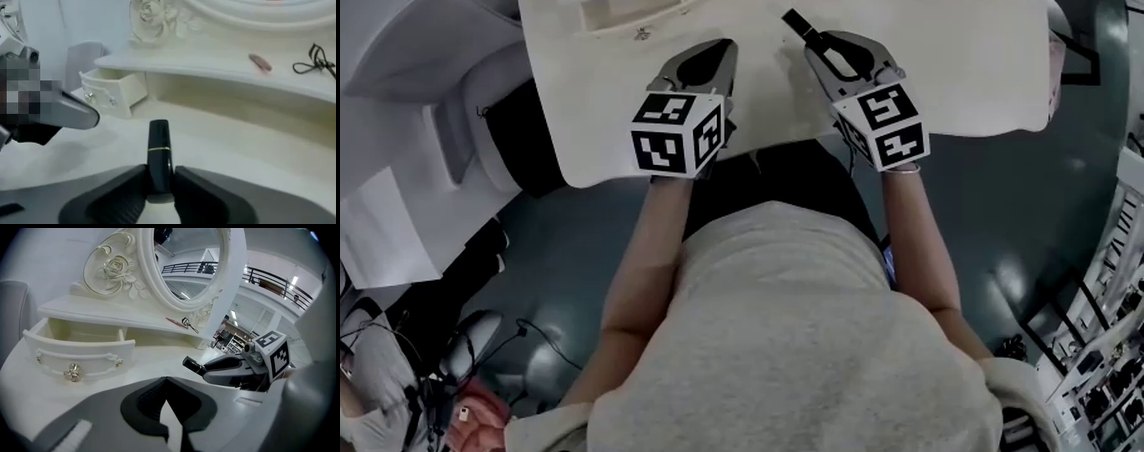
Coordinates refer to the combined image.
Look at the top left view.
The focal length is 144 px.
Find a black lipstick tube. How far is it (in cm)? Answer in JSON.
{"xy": [159, 154], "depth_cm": 11.3}
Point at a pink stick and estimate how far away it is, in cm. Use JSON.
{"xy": [260, 61], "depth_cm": 17.7}
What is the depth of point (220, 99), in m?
0.280
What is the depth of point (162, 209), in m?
0.119
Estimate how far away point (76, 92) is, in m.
0.412
